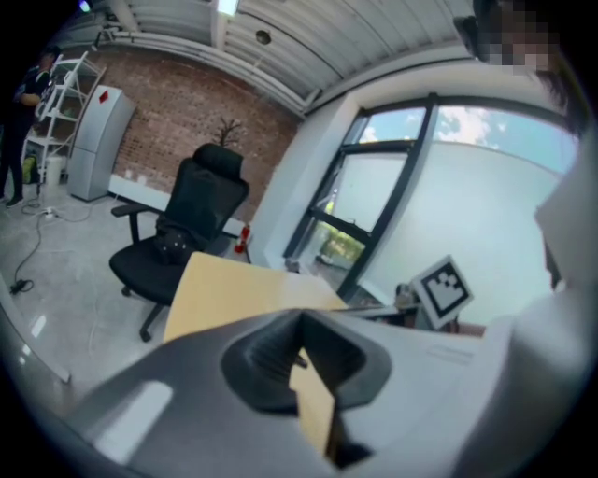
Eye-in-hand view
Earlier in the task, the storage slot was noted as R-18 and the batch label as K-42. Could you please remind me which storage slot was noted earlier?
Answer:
R-18
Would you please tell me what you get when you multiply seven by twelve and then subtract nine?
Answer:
Seven times twelve is 84, and subtracting nine gives 75.
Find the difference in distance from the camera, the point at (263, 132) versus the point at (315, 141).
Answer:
20.5 inches
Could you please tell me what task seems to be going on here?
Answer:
Unclear; no object is visibly being handled
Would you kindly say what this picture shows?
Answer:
It is a wide-angle view past a dark gripper part towards a light wooden tabletop, in a room with an office chair, a brick wall and large windows.
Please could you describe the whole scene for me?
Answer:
A fisheye camera looks out over a grey device with a dark part at its centre, with a light wooden tabletop just beyond it. A black office chair stands in front of a brick wall, with a silver fridge, a white ladder and a person off to the left. Tall dark-framed windows and a black-and-white square marker are on the right.
